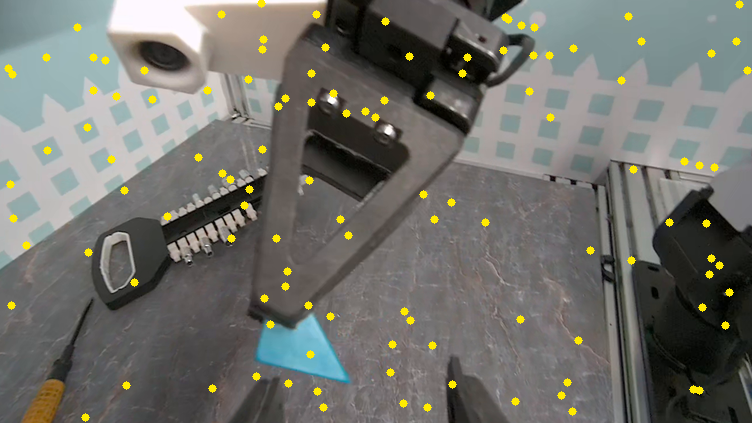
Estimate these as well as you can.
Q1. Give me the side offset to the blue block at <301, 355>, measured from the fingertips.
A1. Left by 1.8 cm.

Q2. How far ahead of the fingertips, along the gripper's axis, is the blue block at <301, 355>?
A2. 2.1 cm.

